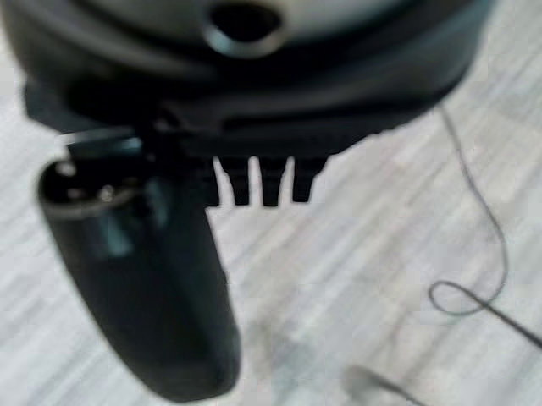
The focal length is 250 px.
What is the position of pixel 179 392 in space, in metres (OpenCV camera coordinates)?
(-0.030, 0.059, 0.084)

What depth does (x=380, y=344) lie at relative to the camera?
1.999 ft

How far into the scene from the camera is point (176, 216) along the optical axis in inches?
2.50

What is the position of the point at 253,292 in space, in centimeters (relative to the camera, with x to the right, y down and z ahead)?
(-4.5, 21.5, 68.2)

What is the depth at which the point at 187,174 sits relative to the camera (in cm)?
6.8

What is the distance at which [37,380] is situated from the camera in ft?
2.21

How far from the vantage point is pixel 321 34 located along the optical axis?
4.5 cm

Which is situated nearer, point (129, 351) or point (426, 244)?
point (129, 351)

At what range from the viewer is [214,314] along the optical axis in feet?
0.26

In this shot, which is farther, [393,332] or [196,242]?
[393,332]

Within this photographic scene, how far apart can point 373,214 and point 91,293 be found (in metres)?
0.73

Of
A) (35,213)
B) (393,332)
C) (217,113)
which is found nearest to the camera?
(217,113)

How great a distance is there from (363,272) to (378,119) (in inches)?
26.26

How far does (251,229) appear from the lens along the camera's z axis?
0.74m

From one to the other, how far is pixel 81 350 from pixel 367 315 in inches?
29.78

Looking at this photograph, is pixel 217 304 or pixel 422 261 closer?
pixel 217 304

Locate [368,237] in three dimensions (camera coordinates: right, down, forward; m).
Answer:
(0.266, 0.069, 0.691)

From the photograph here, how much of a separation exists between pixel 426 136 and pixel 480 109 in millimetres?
185

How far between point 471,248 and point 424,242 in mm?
113

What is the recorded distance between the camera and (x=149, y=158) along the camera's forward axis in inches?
2.37

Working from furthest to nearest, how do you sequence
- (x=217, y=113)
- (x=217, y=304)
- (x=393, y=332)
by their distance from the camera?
(x=393, y=332) → (x=217, y=304) → (x=217, y=113)

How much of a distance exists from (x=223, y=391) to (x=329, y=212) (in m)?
0.66

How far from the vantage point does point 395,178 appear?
735 millimetres
